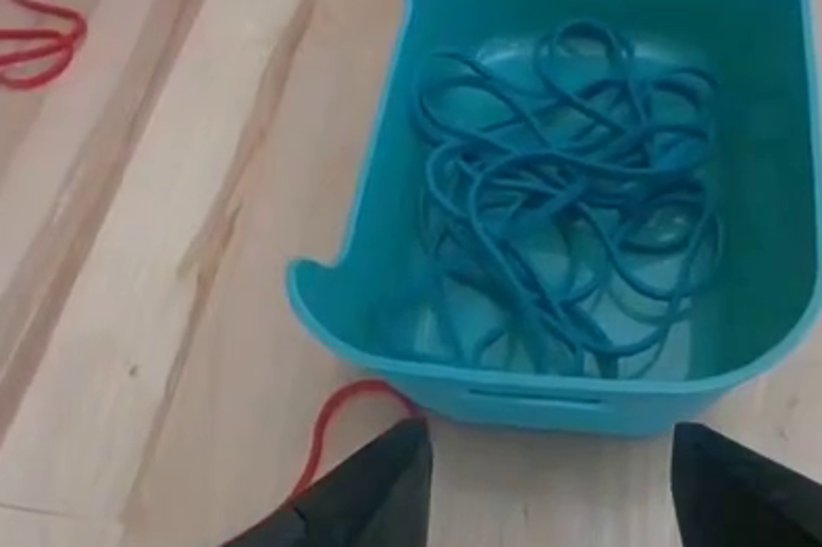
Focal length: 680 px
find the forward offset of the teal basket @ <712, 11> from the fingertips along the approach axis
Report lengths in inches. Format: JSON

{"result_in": 4.9}

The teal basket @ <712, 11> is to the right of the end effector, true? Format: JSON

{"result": true}

